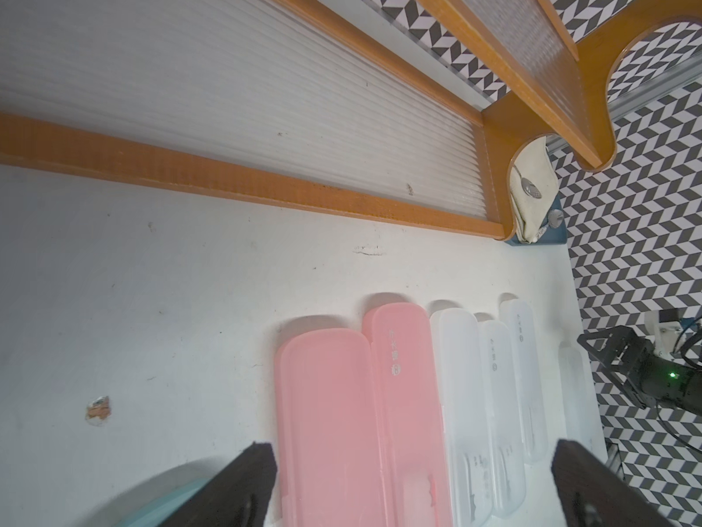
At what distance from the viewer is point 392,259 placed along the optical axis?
313 mm

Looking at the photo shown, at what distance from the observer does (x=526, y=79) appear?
7.56 inches

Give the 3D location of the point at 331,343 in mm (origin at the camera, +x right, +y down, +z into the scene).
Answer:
(-14, 63, 247)

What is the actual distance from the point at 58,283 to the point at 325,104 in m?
0.228

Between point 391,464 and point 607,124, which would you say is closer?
point 391,464

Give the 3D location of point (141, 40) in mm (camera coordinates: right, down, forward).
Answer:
(-128, -130, 219)

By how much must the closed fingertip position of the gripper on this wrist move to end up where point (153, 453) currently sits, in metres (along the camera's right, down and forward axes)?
(-0.123, 0.042, 0.086)

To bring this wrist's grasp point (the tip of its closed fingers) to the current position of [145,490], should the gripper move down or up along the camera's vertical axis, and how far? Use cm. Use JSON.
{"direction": "down", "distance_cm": 5.8}

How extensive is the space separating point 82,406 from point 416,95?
40.4cm

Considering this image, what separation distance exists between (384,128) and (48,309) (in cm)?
29.6

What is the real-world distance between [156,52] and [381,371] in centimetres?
27.1

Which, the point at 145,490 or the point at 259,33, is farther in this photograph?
the point at 259,33

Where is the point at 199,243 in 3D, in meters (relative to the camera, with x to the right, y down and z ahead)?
(-0.097, -0.011, 0.215)

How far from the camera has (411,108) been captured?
0.369 metres

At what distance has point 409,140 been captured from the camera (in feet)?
1.166

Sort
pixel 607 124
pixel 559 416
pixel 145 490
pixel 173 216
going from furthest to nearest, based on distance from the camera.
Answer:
pixel 559 416
pixel 607 124
pixel 173 216
pixel 145 490

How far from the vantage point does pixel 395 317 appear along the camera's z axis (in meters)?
0.286

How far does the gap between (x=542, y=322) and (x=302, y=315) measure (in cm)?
47.4

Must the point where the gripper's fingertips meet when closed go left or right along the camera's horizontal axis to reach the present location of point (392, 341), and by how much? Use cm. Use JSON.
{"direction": "right", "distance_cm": 2.6}

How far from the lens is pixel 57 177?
18.6cm

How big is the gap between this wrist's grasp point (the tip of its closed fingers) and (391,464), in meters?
0.198

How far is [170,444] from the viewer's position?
0.181 m

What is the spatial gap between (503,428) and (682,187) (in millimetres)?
633

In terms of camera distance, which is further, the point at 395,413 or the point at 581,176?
the point at 581,176

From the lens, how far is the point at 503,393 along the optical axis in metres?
0.361

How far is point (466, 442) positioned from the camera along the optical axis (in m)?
0.304

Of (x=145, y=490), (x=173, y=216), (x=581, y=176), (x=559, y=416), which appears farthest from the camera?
(x=581, y=176)
